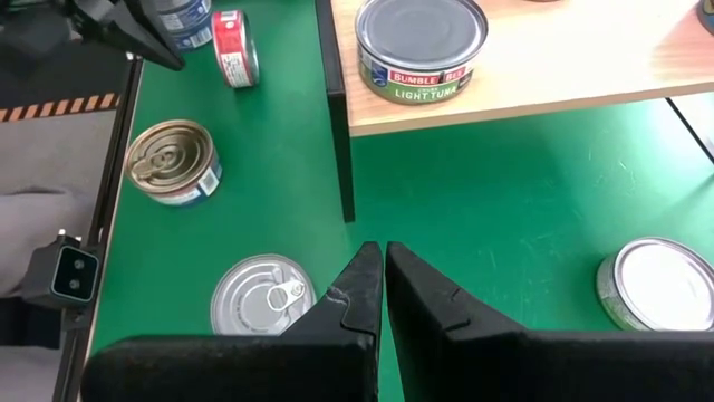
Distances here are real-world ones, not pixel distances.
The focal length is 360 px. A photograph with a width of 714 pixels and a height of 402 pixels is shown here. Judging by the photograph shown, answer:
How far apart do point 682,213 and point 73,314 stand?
0.59m

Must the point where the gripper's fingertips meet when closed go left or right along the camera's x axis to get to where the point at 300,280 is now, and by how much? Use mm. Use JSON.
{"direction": "left", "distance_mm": 56}

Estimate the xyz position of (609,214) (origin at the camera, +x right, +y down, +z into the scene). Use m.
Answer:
(0.255, 0.016, 0.359)

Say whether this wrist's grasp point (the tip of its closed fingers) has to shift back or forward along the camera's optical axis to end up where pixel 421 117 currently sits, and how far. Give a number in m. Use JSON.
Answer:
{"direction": "forward", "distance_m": 0.129}

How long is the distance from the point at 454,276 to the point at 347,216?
0.376 feet

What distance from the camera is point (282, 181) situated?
0.39m

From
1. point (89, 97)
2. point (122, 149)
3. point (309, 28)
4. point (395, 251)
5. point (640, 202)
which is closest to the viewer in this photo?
point (395, 251)

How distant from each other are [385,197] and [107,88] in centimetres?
168.4

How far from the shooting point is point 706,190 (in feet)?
1.20

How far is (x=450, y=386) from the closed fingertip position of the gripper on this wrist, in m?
0.05

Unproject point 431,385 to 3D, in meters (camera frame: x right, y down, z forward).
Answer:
(0.014, 0.034, 0.066)

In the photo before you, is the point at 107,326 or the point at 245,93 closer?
the point at 107,326

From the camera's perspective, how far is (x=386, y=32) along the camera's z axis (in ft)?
0.75

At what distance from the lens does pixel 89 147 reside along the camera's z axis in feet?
4.62

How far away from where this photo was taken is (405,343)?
82 mm

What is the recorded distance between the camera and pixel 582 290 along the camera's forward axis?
324mm

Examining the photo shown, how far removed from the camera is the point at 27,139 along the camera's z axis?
1.44m

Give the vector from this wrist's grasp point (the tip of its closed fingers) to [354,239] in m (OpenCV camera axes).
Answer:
(-0.011, 0.021, 0.246)

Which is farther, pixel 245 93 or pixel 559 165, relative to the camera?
pixel 245 93

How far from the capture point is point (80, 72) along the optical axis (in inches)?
63.42

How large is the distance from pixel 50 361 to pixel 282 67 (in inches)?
15.47

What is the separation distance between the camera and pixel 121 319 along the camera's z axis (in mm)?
325

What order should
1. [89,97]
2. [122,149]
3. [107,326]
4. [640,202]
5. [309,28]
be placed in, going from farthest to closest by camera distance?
[89,97]
[309,28]
[122,149]
[640,202]
[107,326]

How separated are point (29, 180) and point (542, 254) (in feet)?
5.66

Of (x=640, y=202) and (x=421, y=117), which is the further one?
(x=640, y=202)

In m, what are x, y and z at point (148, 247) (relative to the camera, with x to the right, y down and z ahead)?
(-0.204, 0.048, 0.358)
